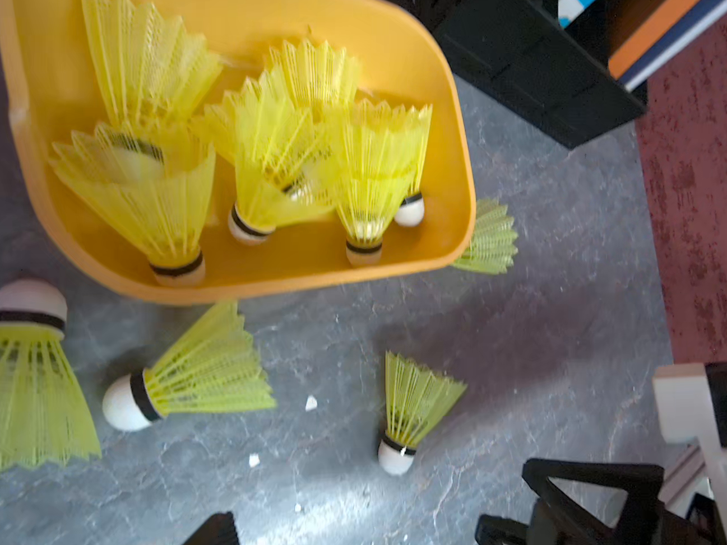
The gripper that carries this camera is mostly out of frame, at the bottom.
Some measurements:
The orange storage box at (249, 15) is the target. How far do I shift sideways and vertically to align?

3.1 in left / 5.3 in up

How far forward of the tool tip is the orange storage box, along the tool axis?

about 8.2 in

Sideways adjustment for the yellow-green shuttlecock at (424, 393)?

1.1 in right

If we only count the gripper's forward direction, how far is the yellow-green shuttlecock at (424, 393) from the fingertips?

about 5.8 in

